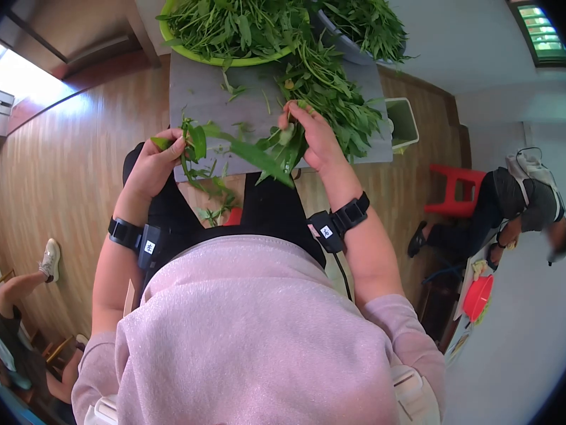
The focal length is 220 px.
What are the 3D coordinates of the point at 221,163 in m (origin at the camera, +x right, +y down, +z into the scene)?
(-0.126, -0.100, 0.429)

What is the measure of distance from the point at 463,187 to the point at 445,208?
195 mm

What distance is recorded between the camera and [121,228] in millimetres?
249

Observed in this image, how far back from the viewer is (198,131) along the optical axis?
217 mm

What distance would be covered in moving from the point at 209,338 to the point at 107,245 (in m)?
0.216

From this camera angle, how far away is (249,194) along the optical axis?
0.515 m

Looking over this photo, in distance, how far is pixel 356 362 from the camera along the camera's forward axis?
6.27 inches

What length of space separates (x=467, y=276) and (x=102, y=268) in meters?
1.580

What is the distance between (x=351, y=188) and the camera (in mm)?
328

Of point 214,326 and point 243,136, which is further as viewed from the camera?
point 243,136

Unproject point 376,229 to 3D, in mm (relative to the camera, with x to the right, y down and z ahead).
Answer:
(148, 27, 324)

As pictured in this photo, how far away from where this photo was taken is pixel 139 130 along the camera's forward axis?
0.746 meters

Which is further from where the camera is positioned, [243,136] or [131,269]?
[243,136]

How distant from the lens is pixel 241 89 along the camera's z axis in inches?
16.20

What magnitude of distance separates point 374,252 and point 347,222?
65 millimetres

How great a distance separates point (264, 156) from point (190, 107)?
0.854 feet

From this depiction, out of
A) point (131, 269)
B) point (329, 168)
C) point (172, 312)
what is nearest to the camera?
point (172, 312)

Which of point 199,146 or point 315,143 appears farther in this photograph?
point 315,143

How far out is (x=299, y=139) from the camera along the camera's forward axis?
0.339m

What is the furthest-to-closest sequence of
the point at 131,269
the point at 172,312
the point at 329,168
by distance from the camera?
the point at 329,168 → the point at 131,269 → the point at 172,312

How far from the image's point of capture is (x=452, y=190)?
3.773 ft

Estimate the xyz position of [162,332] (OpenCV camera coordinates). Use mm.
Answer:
(-104, 106, 147)

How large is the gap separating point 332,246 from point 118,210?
0.333 metres
